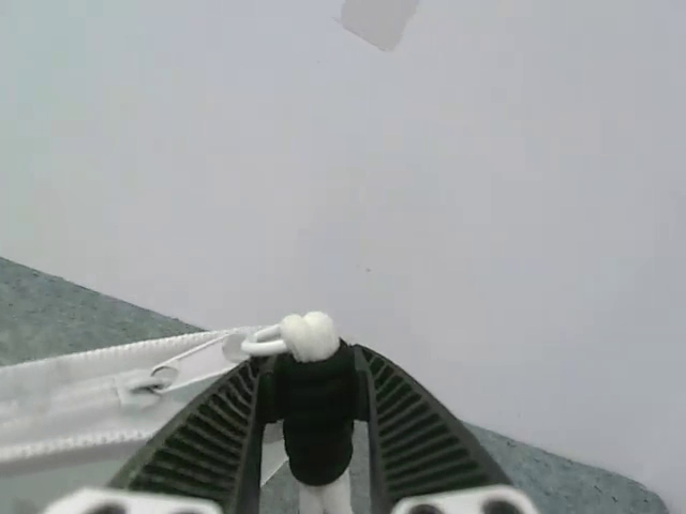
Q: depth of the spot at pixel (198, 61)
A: 43.7 cm
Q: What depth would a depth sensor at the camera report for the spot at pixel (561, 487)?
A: 48.3 cm
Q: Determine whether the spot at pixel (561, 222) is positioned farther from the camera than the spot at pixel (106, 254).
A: No
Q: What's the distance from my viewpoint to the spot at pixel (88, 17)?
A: 44.0 cm
